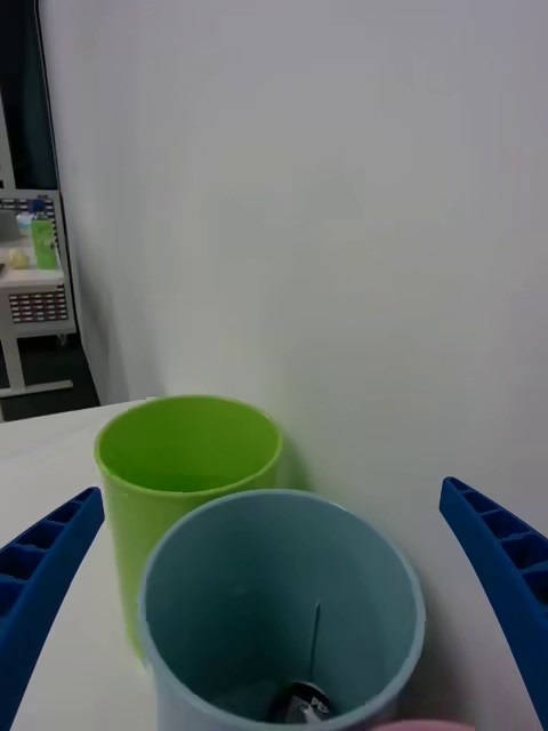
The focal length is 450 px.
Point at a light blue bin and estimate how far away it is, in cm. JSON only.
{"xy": [231, 605], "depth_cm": 36.4}
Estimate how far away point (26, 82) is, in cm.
297.3
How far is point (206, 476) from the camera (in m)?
0.50
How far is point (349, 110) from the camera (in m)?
0.31
